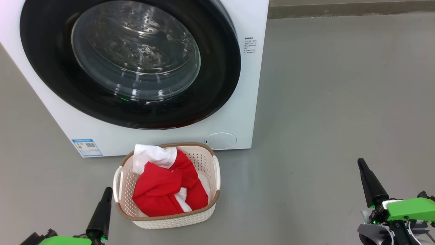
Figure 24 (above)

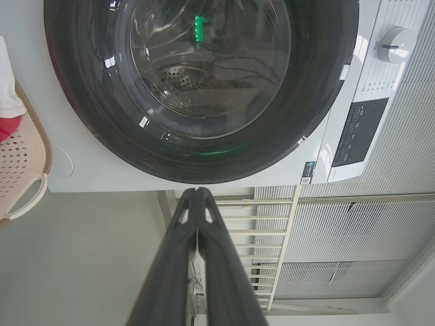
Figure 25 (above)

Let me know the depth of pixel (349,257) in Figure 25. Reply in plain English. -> Estimated at 2.04 meters.
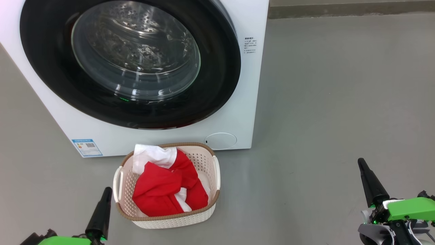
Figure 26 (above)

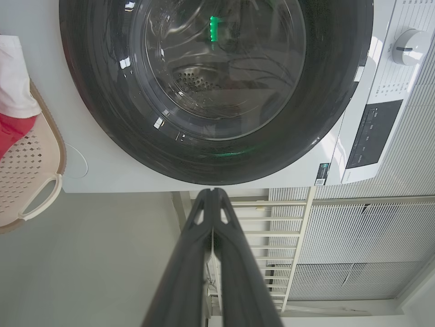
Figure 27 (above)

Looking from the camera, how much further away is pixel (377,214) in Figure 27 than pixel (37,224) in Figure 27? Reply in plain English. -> Around 1.12 meters, I think.
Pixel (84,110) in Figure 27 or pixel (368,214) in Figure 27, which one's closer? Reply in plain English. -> Pixel (84,110) in Figure 27 is nearer.
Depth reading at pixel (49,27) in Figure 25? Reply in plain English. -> I'd estimate 0.33 meters.
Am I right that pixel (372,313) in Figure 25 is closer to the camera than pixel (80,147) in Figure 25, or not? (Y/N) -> N
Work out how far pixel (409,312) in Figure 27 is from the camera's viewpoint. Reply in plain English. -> The depth is 2.11 meters.
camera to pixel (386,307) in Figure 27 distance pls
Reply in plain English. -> It's roughly 2.19 meters from the lens.
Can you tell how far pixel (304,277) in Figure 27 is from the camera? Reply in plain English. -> 2.12 meters.
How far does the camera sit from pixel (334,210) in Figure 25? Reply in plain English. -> It's 1.75 meters away.
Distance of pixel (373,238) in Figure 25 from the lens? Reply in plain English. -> The camera is 1.91 meters from pixel (373,238) in Figure 25.
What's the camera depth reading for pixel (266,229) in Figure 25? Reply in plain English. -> The depth is 1.87 meters.
